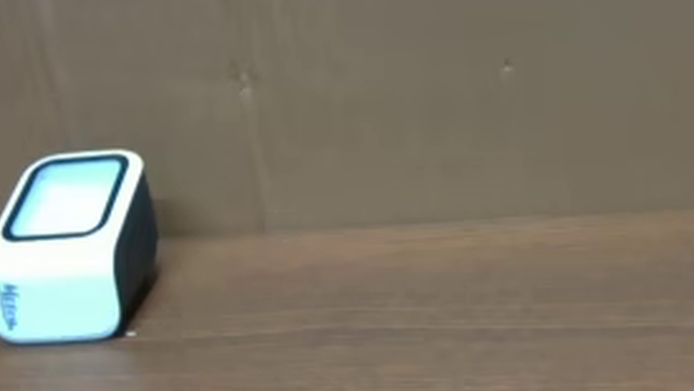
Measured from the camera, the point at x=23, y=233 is 53.1 cm away.
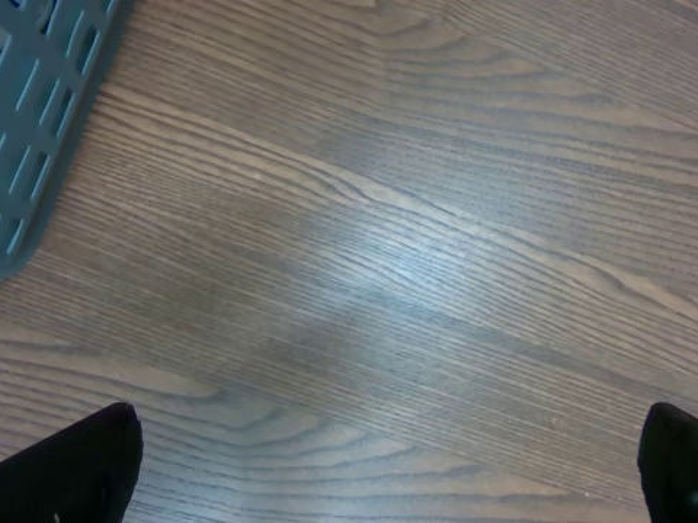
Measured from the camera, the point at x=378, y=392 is 31.6 cm away.
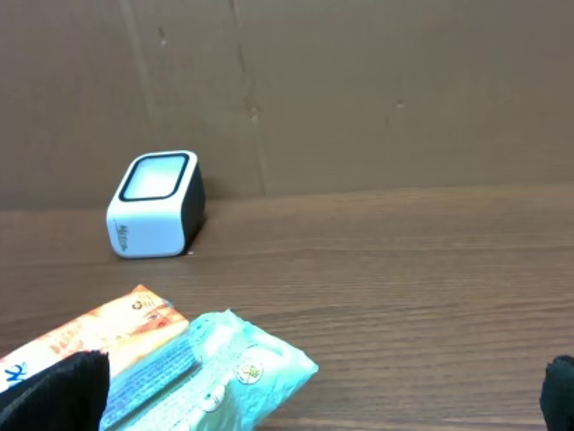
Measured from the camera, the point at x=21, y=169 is 72.7 cm away.
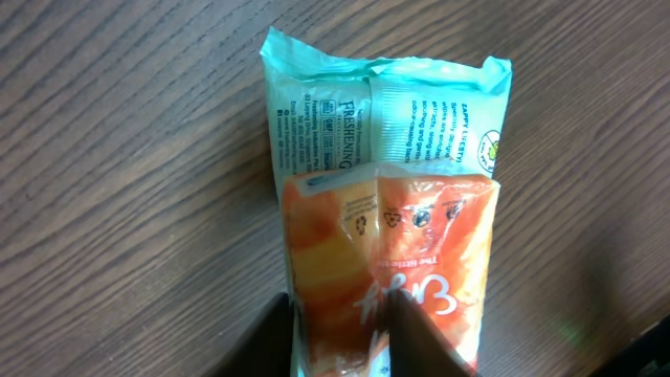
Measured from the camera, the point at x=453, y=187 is 8.8 cm away.
